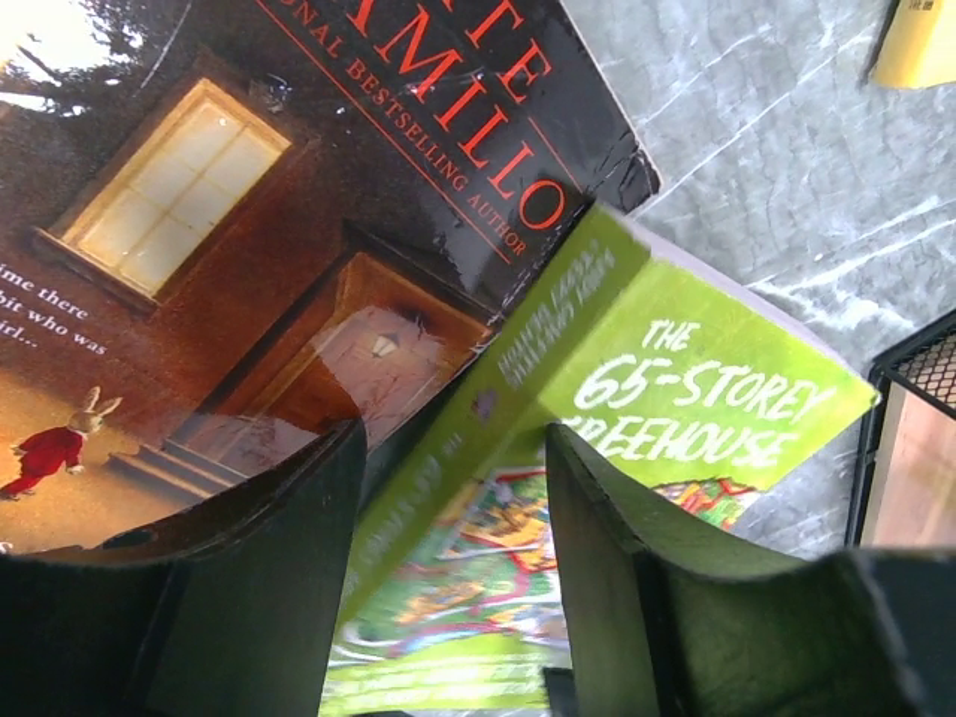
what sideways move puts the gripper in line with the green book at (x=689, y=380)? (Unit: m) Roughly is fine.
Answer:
That's 0.06 m right.
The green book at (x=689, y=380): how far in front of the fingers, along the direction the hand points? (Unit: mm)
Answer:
Something like 17 mm.
